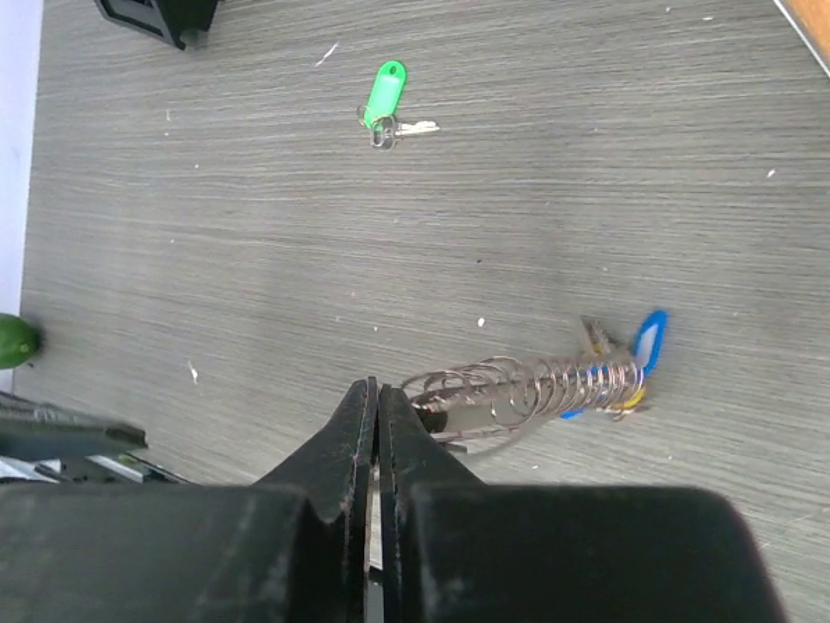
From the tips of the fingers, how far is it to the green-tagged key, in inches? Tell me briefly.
11.9 inches away.
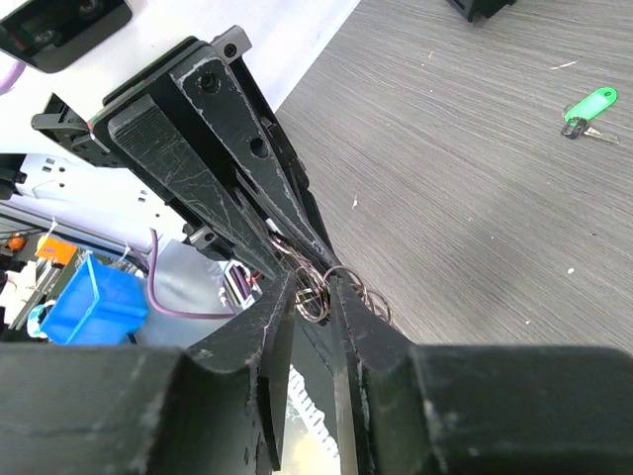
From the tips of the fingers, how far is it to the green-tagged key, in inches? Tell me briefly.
16.2 inches away.
